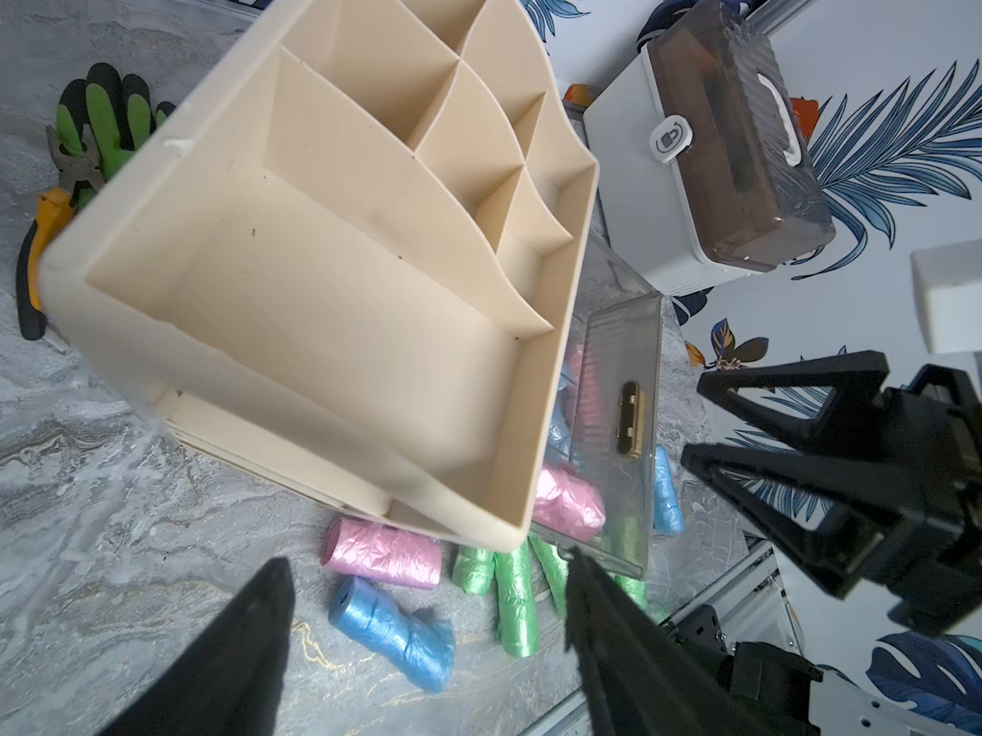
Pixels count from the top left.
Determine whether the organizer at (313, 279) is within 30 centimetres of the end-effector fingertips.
Yes
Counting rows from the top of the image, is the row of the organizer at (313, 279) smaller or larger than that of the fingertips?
Smaller
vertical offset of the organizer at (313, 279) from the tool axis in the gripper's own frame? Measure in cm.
up: 3.8
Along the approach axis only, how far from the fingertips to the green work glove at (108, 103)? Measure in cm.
32.3
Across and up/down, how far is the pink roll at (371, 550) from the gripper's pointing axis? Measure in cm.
left: 5.3 and down: 21.1
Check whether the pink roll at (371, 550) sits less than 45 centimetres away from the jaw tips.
Yes
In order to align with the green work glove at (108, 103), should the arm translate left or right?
left
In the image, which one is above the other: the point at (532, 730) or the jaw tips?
The jaw tips
